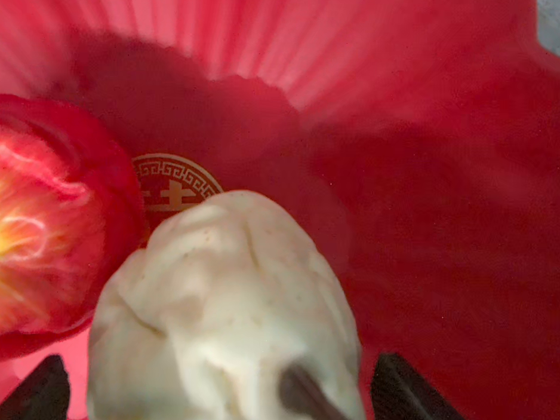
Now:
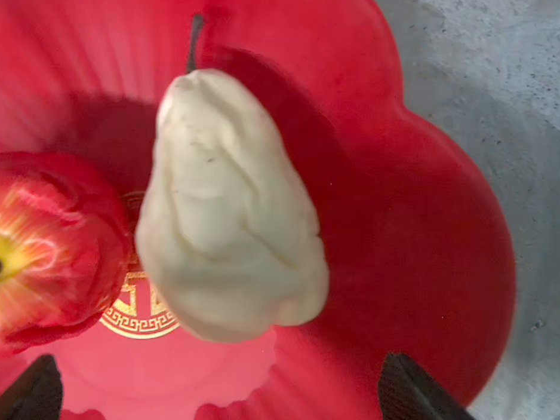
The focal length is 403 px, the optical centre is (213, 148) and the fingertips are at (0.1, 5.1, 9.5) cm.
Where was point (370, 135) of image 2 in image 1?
[476, 82]
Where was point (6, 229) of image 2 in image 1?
out of view
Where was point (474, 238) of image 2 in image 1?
out of view
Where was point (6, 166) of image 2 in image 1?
out of view
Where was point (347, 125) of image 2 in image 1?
[445, 69]
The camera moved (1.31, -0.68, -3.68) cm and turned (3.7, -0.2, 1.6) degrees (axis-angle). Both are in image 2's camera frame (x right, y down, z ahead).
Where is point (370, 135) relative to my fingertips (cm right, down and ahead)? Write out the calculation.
Match in image 1: (476, 82)
Lens distortion: small
Without the rotation = (476, 82) rotated by (-3.7, 0.2, -1.6) degrees = (474, 101)
Disparity in x = 474 - 370 = 104 px
Pixels from centre = 474 - 213 = 261 px
Depth = (focal length × move right - pixels from centre × move ahead) / disparity = (403 × 1.31 - 261 × (-3.68)) / 104 = (527.93 - (-960.48)) / 104 = 1488.41 / 104 = 14.3 cm
Right of the camera = (x - centre x) × depth / focal length = (370 - 213) × 14.3 / 403 = 5.6 cm
Down from the camera = (y - centre y) × depth / focal length = (135 - 148) × 14.3 / 403 = -0.5 cm
From the fingertips = (right, down, depth) - fingertips = (5.6, -0.5, 14.3) - (0.1, 5.1, 9.5) = (5.5, -5.6, 4.8) cm
Would the fingertips close on that exact spot? no
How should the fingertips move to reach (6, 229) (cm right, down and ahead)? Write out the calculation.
Match in image 1: out of view, so can't triangulate
Depth by eye ≈ 12.2 cm
Right of the camera ≈ -6.3 cm
Down from the camera ≈ 2.3 cm
From the fingertips = (right, down, depth) - fingertips = (-6.3, 2.3, 12.2) - (0.1, 5.1, 9.5) = (-6.4, -2.8, 2.7) cm
Would the fingertips close on that exact spot? no
